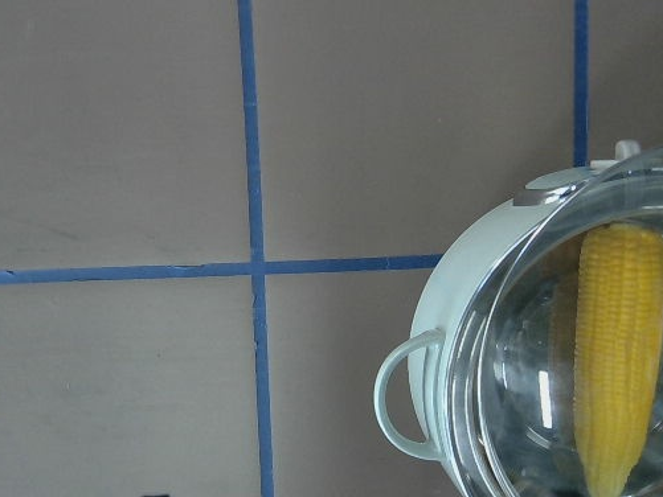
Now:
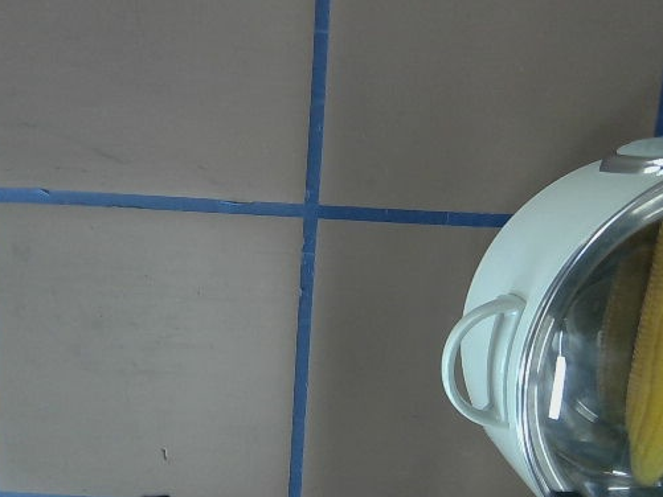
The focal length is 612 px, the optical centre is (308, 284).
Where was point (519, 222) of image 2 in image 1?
[446, 261]
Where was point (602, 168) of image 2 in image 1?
[514, 203]
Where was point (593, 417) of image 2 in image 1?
[547, 443]
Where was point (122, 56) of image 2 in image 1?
[72, 143]
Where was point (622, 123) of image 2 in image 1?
[542, 159]
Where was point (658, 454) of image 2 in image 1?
[609, 475]
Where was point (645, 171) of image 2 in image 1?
[546, 201]
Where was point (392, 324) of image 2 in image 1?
[347, 369]
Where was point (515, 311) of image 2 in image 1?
[437, 343]
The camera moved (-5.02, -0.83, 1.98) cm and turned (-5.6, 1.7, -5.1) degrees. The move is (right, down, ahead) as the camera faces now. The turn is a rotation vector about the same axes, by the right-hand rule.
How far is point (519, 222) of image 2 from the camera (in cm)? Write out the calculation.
Match in image 1: (446, 261)
Lens distortion: small
Without the rotation = (446, 261) rotated by (5.6, -1.7, 5.1) degrees = (432, 213)
Parallax in x = 432 − 519 = -87 px
Pixels from centre = 432 − 308 = 124 px
Depth = (focal length × move right − pixels from centre × move ahead) ÷ parallax = (612 × (-5.02) − 124 × 1.98) ÷ (-87) = (-3072.24 − 245.52) ÷ (-87) = -3317.76 ÷ (-87) = 38.1 cm
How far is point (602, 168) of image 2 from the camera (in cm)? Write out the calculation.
Match in image 1: (514, 203)
Lens distortion: small
Without the rotation = (514, 203) rotated by (5.6, -1.7, 5.1) degrees = (506, 160)
Parallax in x = 506 − 602 = -96 px
Pixels from centre = 506 − 308 = 198 px
Depth = (focal length × move right − pixels from centre × move ahead) ÷ parallax = (612 × (-5.02) − 198 × 1.98) ÷ (-96) = (-3072.24 − 392.04) ÷ (-96) = -3464.28 ÷ (-96) = 36.1 cm
